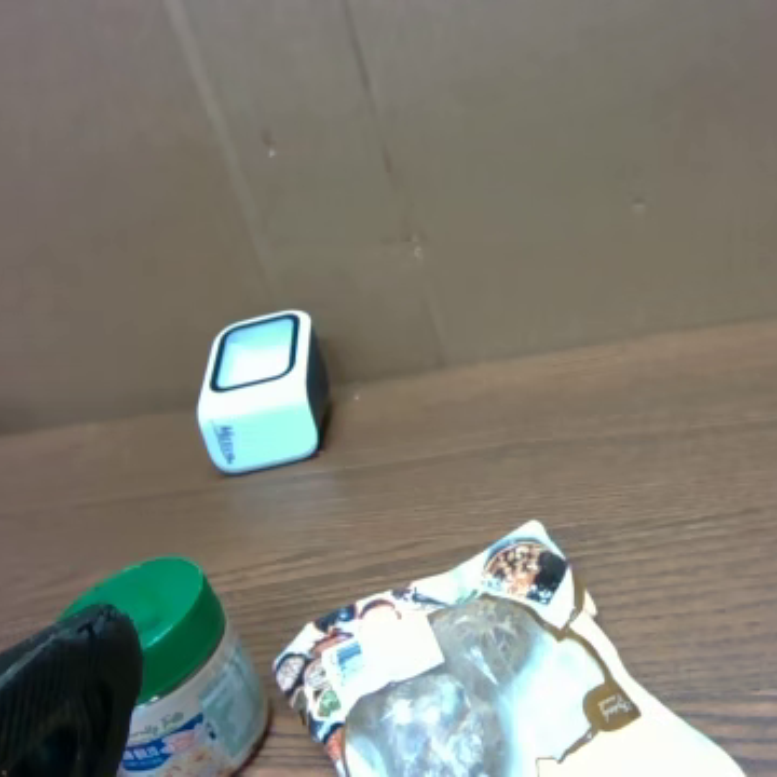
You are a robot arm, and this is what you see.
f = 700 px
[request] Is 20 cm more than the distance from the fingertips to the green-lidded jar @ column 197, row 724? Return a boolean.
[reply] False
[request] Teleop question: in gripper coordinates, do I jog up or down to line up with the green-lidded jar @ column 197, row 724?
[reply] Down
